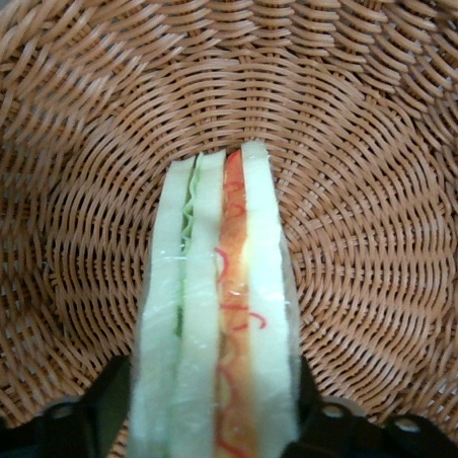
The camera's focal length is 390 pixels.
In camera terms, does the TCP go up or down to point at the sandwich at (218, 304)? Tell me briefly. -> Needs to go up.
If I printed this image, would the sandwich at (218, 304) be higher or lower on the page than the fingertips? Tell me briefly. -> The sandwich at (218, 304) is higher in the image.
